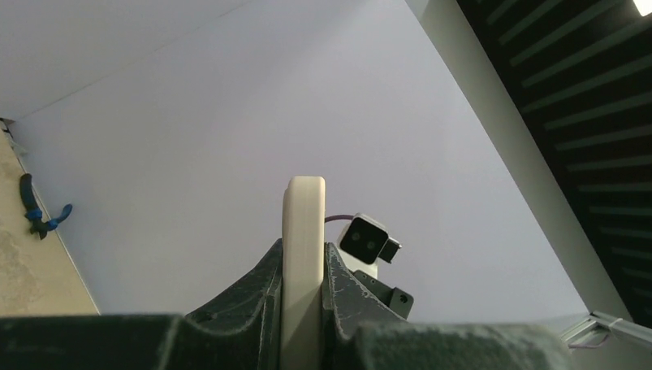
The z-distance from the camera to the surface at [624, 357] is 94 in.
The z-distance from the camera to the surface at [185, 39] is 32 in.
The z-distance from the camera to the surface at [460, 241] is 32 in.
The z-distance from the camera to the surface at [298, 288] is 4 in.
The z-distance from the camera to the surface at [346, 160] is 32 in.
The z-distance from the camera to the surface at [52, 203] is 30 in.
